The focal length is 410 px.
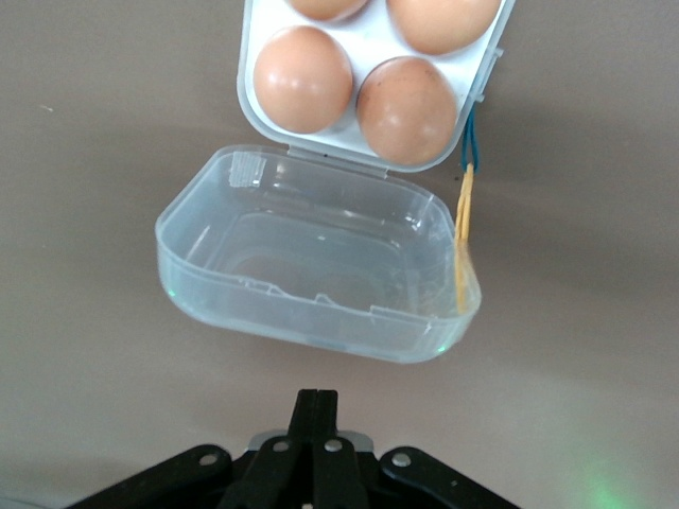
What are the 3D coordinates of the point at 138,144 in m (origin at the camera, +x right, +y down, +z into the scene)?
(-0.114, -0.064, 0.228)

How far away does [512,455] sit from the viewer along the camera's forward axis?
383mm

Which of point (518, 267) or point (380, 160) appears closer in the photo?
point (380, 160)

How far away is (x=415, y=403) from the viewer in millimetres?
345

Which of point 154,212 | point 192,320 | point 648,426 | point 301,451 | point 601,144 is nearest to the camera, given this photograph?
point 301,451

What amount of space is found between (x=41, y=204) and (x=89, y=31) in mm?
112

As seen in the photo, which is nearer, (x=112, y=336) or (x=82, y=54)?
(x=82, y=54)

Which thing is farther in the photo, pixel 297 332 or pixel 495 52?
pixel 495 52

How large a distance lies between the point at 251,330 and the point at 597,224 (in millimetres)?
219

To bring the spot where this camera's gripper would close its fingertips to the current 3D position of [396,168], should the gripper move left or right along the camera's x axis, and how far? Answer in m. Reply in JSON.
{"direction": "right", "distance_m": 0.036}

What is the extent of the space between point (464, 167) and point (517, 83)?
0.05m

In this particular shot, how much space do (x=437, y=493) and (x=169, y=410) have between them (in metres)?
0.33

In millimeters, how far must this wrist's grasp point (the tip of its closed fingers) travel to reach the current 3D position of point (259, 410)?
216

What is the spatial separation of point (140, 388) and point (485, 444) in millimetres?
310

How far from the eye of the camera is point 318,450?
115mm

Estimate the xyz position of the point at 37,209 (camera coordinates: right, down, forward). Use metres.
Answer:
(-0.190, -0.031, 0.253)

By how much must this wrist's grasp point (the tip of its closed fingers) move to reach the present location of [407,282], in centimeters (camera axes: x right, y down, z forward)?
(3.8, -5.2, 1.2)

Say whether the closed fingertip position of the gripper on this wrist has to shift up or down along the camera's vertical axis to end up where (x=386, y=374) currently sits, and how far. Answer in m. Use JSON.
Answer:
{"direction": "down", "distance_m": 0.030}

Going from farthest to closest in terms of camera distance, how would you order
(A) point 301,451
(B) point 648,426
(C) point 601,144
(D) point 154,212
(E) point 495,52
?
(B) point 648,426 → (D) point 154,212 → (C) point 601,144 → (E) point 495,52 → (A) point 301,451

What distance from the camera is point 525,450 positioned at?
378 mm

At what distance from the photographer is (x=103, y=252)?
0.27 meters

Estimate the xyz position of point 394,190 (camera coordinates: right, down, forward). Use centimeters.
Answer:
(2.6, -3.4, 20.5)

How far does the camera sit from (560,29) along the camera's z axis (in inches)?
7.41

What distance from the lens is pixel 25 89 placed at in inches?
8.41

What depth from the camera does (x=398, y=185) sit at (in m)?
0.20

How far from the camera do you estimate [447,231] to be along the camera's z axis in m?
0.18

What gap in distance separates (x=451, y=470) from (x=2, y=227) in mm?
301
